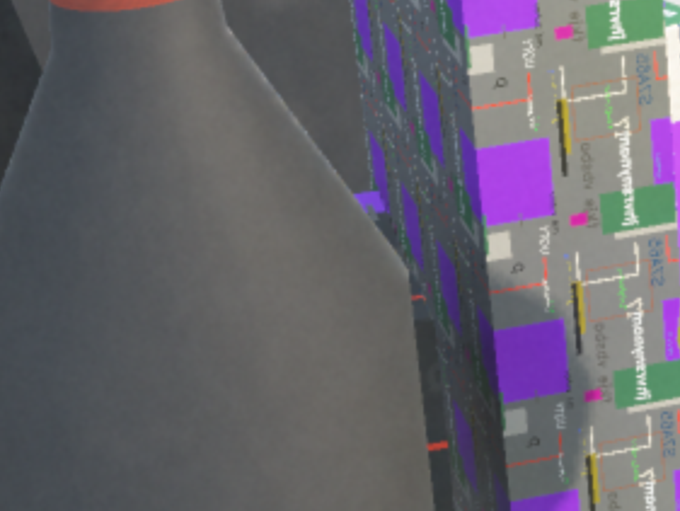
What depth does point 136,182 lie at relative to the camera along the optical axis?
1.489 ft

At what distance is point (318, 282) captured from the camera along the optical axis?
1.514ft

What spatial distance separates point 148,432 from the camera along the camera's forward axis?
17.79 inches

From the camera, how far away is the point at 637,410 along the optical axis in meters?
0.679

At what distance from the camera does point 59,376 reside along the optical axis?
45.5 centimetres
